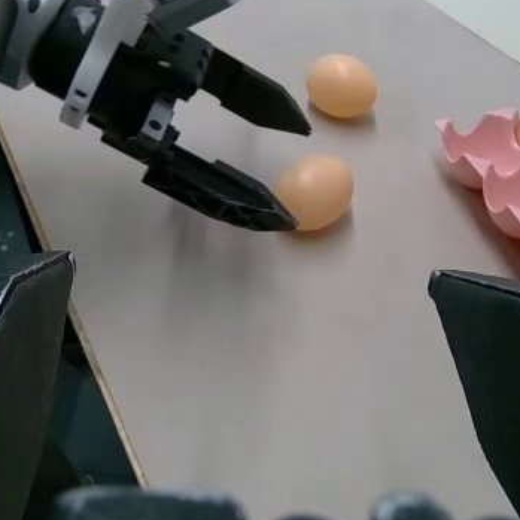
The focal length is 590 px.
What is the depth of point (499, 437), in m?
0.083
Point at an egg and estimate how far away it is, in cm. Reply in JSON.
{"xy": [315, 189], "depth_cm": 30.5}
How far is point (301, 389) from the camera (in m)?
0.259
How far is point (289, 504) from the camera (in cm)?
22.5
